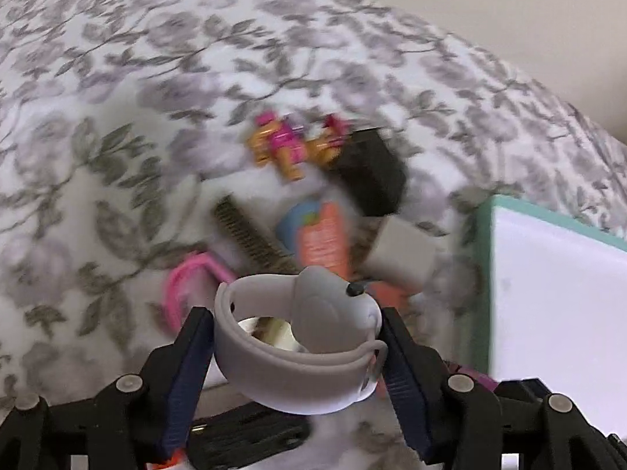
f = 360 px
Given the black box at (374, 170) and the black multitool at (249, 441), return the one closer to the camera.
The black multitool is nearer.
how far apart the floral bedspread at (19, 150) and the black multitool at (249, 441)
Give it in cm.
Around 29.4cm, point to point.
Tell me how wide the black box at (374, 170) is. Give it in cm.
6.0cm
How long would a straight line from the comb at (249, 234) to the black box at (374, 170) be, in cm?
About 8.9cm, straight-line.
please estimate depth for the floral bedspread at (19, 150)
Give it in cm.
The depth is 24.4cm.
